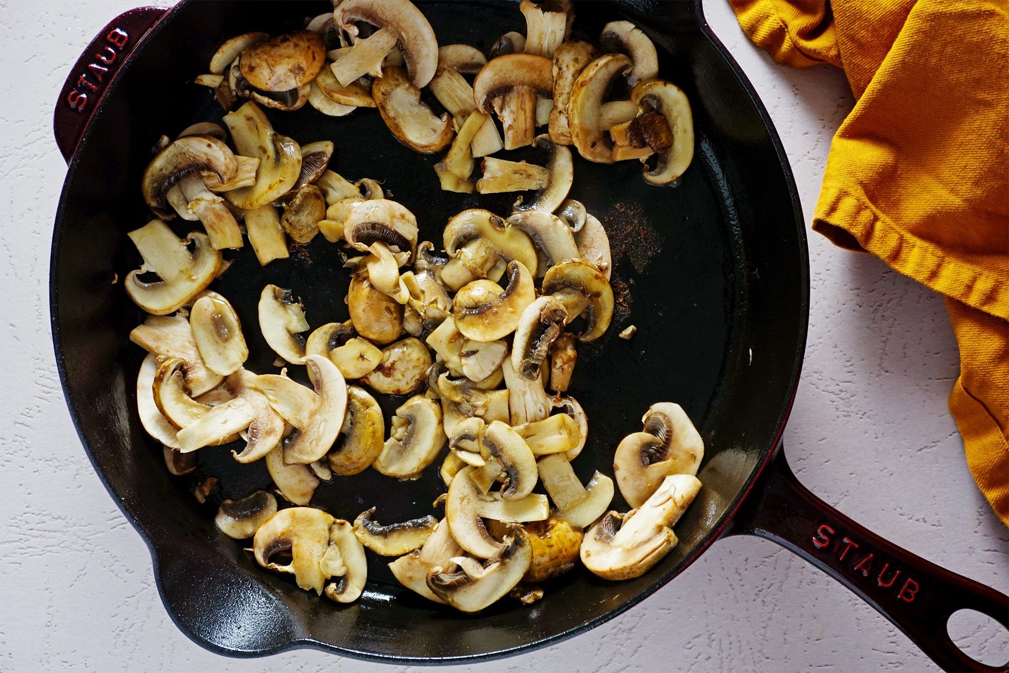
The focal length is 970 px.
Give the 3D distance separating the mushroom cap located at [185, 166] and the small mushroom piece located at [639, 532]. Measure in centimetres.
23.6 centimetres or so.
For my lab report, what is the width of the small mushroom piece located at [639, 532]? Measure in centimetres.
Best guess: 2.6 centimetres.
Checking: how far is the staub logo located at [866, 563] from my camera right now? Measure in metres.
I'd say 0.351 metres.
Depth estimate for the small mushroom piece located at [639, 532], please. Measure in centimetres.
The small mushroom piece located at [639, 532] sits about 38.1 centimetres away.
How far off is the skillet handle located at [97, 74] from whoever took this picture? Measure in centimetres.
About 37.6 centimetres.
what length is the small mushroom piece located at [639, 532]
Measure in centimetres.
Looks like 5.5 centimetres.
